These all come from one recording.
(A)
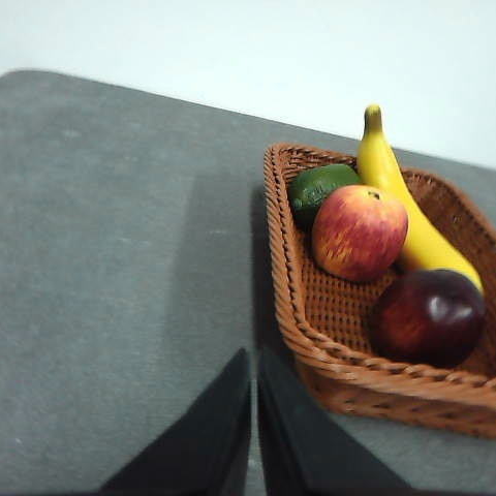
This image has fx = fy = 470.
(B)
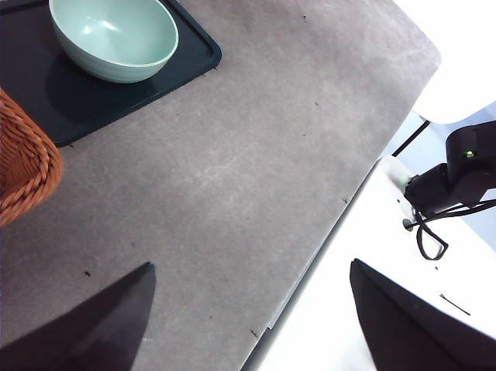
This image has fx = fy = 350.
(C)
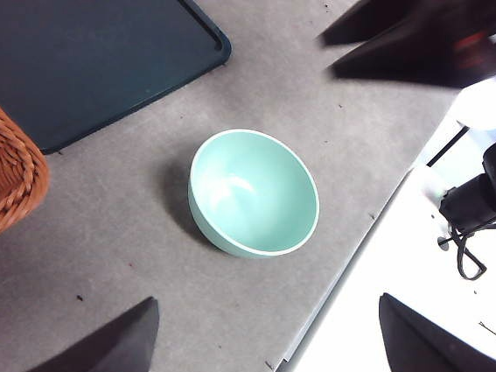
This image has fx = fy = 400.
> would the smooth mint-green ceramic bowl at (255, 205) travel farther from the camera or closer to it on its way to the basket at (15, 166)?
Closer.
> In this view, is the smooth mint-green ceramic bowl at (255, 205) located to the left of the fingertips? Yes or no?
Yes.
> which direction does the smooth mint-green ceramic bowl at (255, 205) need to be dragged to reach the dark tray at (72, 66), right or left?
Left.
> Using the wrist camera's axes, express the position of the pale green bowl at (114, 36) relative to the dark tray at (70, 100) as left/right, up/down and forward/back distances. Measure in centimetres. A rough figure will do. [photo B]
Right: 2 cm, up: 9 cm and forward: 6 cm.
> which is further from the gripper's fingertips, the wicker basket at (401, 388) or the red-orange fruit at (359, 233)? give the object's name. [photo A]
The red-orange fruit.
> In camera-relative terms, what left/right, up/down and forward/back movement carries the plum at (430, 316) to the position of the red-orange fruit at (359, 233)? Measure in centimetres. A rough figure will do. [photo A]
Left: 3 cm, up: 5 cm and forward: 6 cm.
